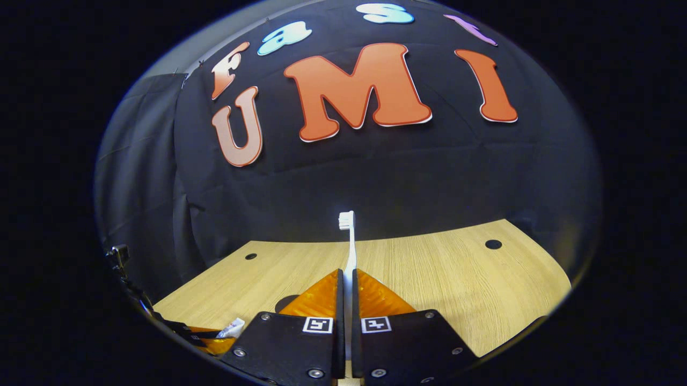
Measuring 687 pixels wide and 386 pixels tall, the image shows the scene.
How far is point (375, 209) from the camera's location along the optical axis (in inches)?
20.33

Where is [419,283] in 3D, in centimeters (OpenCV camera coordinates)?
(17.0, 21.6, 31.5)

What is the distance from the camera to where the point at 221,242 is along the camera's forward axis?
2.175 ft

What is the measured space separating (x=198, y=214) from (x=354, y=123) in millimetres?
800

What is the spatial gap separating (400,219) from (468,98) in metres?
0.462

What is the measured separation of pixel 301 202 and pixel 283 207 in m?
0.087

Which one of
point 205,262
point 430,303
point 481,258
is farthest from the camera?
point 205,262

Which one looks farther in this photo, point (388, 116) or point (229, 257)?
point (229, 257)

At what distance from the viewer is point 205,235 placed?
61.4 centimetres

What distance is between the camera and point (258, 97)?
42.1 centimetres

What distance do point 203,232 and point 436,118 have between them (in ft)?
3.396

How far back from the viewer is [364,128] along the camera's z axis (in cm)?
41.1

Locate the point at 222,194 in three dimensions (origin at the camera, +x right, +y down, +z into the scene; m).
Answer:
(-0.554, -0.017, 0.646)

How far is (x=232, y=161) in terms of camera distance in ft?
1.831

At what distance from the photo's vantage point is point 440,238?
0.468 metres

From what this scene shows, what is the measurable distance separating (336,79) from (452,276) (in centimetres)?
62.2

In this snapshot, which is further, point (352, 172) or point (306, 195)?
point (306, 195)

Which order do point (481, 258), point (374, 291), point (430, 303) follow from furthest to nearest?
point (481, 258) → point (430, 303) → point (374, 291)

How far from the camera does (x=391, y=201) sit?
0.491m

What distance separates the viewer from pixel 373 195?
0.497 metres

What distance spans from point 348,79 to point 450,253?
1.939ft

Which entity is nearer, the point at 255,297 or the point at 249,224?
the point at 255,297

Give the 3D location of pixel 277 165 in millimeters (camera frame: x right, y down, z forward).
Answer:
(-215, -121, 522)
